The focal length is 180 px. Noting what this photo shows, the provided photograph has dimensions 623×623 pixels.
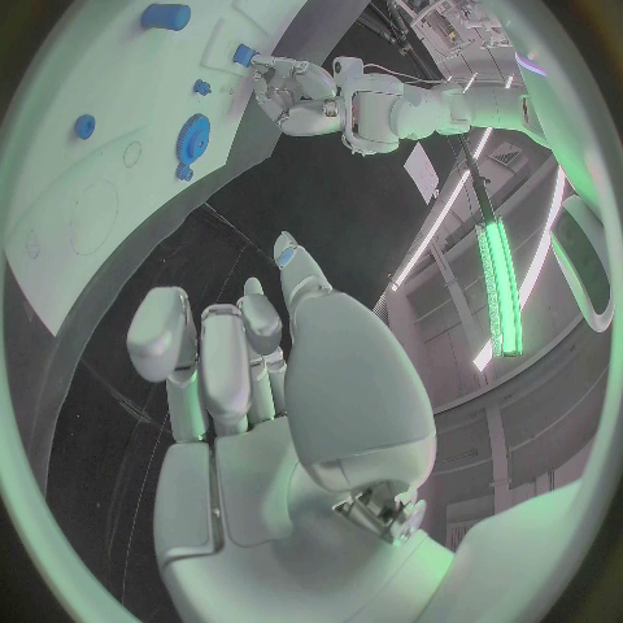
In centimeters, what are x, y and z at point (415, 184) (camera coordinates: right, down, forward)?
(77.7, -70.8, 97.0)

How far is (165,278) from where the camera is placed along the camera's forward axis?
0.61 m

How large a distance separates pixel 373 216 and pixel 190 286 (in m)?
1.11

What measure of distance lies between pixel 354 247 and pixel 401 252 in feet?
1.30

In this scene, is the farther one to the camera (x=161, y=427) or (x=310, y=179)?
(x=310, y=179)

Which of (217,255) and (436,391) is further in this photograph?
(436,391)

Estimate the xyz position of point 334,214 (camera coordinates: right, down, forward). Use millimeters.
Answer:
(177, -473, 1014)

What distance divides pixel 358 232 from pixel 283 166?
577 mm

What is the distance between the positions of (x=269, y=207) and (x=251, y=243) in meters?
0.20

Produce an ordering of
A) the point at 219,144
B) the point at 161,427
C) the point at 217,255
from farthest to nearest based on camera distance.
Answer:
the point at 217,255 → the point at 161,427 → the point at 219,144

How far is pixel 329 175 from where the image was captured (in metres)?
0.91

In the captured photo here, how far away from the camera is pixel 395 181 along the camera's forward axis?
954 mm

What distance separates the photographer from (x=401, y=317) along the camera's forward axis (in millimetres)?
2502

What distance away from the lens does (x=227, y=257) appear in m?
0.86

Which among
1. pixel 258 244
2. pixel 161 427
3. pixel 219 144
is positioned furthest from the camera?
pixel 258 244

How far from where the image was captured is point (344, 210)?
101.0 centimetres

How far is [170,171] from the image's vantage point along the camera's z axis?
0.18 meters

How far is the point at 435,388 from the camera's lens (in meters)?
2.29

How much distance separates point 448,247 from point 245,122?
145.11 inches

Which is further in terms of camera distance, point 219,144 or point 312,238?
point 312,238

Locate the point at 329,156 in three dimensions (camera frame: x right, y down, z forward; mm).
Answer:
(136, -715, 863)

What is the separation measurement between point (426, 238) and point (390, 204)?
5.440 ft

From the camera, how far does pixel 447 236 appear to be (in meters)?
2.61
